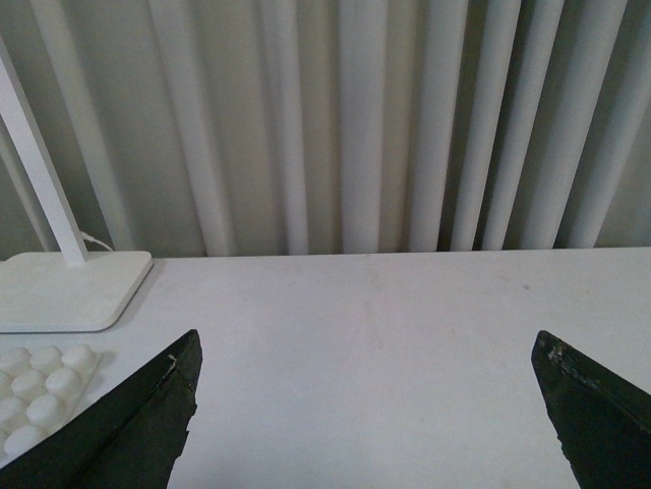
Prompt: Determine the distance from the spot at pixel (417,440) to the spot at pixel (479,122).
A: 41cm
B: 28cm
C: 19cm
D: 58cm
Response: A

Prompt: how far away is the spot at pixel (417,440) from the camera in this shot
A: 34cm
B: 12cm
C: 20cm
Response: A

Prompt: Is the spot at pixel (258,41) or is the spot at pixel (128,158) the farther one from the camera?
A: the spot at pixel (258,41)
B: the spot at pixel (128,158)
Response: B

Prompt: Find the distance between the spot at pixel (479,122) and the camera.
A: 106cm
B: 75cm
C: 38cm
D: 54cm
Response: D

